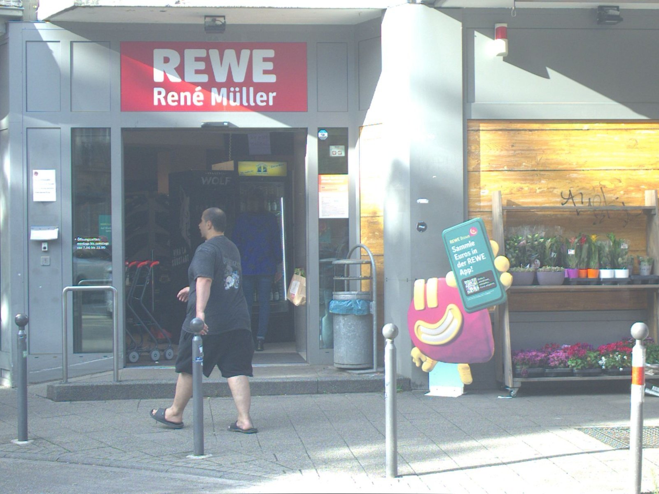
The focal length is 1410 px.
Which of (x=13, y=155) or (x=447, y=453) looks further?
(x=13, y=155)

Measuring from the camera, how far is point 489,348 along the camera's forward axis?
12.3 meters

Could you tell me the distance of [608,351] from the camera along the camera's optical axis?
41.6 ft

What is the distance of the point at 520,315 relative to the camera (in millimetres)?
12594

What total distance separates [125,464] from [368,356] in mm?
3801

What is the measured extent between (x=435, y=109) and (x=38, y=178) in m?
3.84

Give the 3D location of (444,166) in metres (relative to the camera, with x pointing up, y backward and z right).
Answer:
(0.71, -12.66, 1.03)

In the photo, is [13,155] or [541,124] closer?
[541,124]

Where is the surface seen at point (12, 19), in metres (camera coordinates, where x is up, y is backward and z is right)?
(2.15, -13.40, -3.01)

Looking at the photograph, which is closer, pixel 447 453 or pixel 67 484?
pixel 67 484

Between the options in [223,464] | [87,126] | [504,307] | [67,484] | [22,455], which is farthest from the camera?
[87,126]

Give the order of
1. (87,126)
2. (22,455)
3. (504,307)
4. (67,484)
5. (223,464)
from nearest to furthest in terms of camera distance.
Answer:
1. (67,484)
2. (223,464)
3. (22,455)
4. (504,307)
5. (87,126)

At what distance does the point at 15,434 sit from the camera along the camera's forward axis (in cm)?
1076

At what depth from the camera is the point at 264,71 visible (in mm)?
13648

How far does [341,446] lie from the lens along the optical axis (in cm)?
999

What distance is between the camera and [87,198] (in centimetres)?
1357

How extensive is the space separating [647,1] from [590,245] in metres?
2.33

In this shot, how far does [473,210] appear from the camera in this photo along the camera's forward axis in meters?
12.7

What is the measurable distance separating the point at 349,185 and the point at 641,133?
2832 millimetres

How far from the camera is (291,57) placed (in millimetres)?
13703

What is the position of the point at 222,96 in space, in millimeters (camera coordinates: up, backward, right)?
(1439, -13582, -1034)

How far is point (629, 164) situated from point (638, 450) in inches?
160

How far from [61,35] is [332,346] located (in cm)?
396
